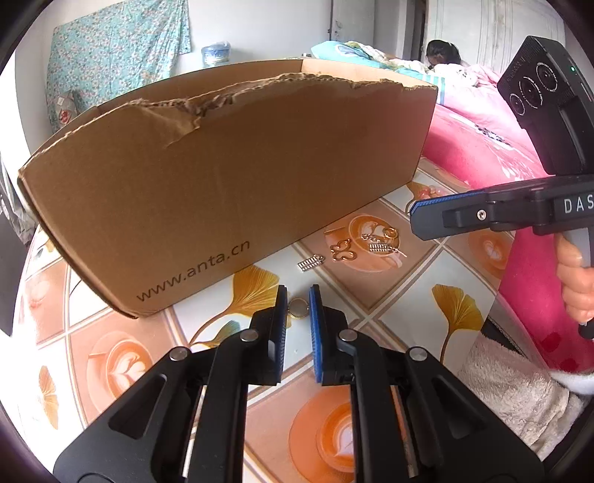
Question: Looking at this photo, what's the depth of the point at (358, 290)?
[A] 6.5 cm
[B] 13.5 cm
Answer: [B]

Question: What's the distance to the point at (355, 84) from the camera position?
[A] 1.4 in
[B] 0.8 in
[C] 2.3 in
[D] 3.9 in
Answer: [D]

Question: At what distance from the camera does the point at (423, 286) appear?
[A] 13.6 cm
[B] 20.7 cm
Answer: [A]

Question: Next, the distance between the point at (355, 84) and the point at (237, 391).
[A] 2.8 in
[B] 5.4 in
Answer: [B]

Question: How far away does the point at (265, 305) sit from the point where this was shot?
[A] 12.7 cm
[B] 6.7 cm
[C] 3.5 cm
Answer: [A]

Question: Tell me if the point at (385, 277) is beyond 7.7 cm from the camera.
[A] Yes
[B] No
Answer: [A]

